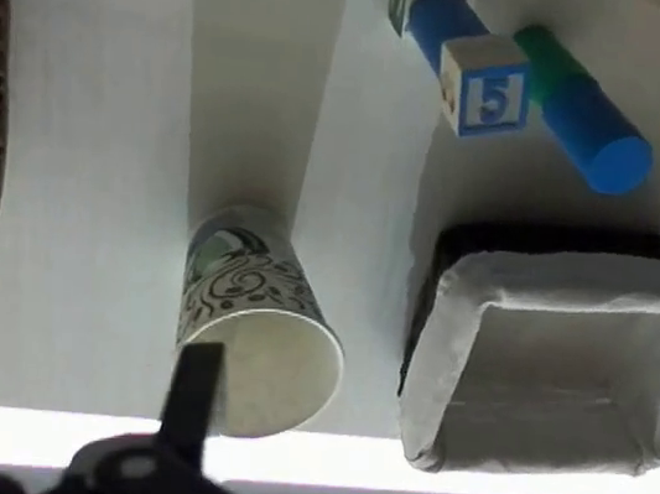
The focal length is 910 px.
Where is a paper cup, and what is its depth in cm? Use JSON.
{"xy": [248, 308], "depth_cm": 42.4}
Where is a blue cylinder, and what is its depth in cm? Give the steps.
Pixel: (446, 20)
Edges: (416, 43), (469, 7)
Apparent size = √((469 - 416)² + (43 - 7)²) = 64 px
True size ≈ 2.8 cm
Depth = focal length · true size / apparent size = 910 · 2.8 / 64 = 39.8 cm
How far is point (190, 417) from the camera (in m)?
0.129
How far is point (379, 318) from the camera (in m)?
0.587
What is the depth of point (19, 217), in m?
0.506
